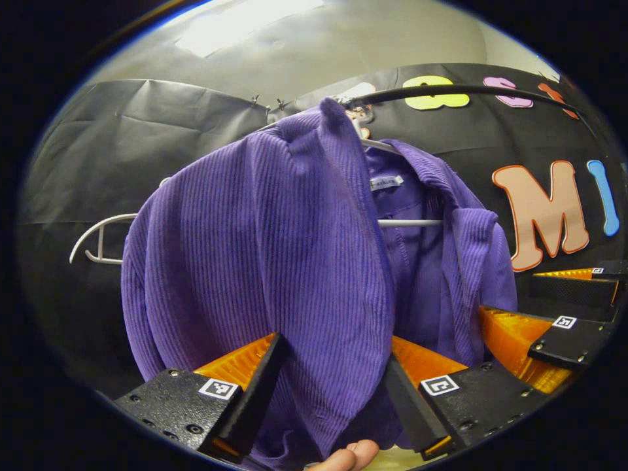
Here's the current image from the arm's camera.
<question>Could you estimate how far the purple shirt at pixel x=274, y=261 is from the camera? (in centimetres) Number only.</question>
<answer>11</answer>
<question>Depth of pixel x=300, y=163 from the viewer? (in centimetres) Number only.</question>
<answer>12</answer>
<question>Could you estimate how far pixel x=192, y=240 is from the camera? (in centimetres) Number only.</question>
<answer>11</answer>
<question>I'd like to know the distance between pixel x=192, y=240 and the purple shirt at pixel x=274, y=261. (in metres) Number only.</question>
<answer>0.05</answer>
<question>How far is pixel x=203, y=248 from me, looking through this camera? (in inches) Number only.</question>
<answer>4</answer>
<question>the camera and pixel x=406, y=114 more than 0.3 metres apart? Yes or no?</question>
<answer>yes</answer>
